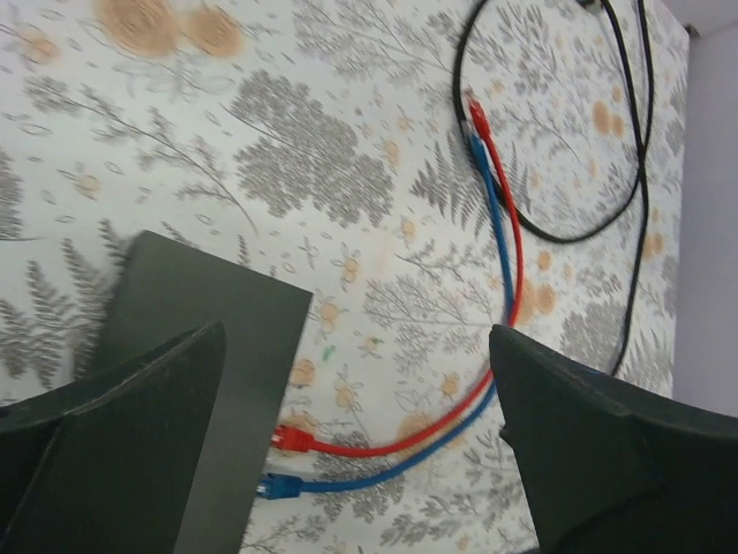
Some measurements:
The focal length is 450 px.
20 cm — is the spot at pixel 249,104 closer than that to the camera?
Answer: No
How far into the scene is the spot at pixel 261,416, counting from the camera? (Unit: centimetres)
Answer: 24.9 cm
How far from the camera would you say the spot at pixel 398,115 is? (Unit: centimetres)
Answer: 34.4 cm
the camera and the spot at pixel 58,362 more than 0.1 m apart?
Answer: Yes
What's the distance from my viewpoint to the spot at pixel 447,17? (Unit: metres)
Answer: 0.377 m
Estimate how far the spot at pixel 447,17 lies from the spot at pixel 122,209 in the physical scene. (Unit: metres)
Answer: 0.306 m
